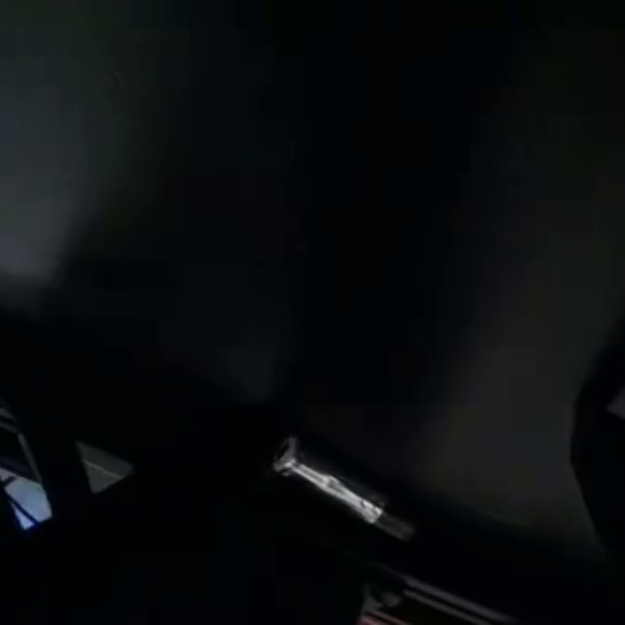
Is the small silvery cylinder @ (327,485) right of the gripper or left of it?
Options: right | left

left

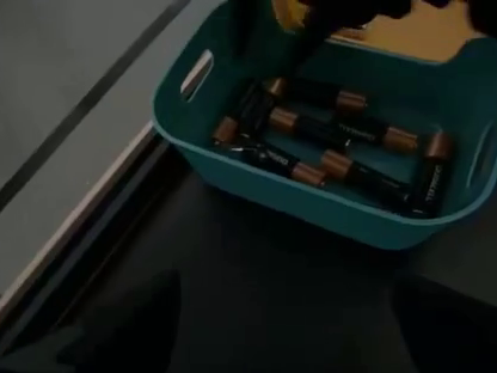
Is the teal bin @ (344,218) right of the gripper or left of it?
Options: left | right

right

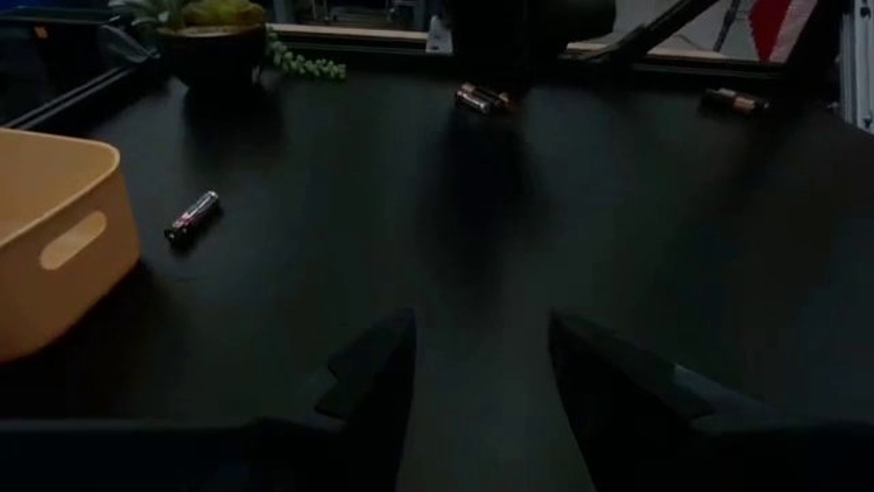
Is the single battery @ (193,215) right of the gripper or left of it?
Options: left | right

left

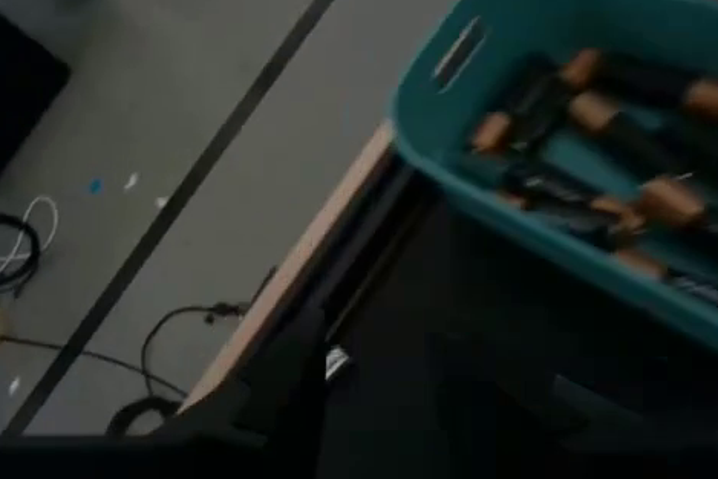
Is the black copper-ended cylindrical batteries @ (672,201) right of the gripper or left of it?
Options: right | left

right

